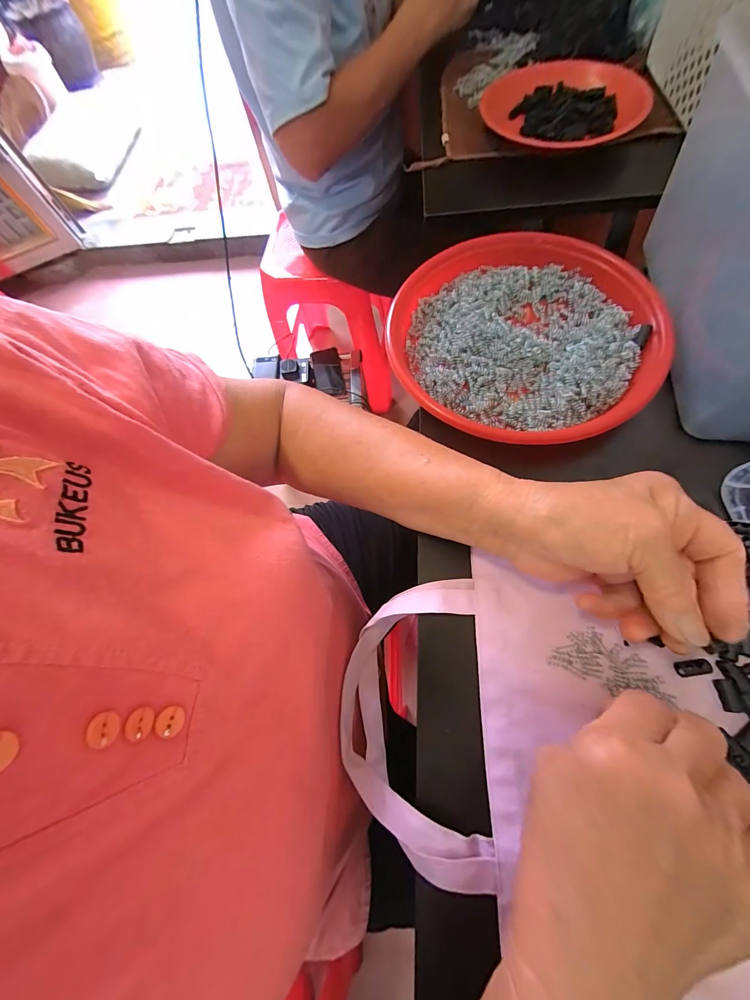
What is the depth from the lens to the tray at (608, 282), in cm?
32.1
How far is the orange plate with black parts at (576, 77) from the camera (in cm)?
44.2
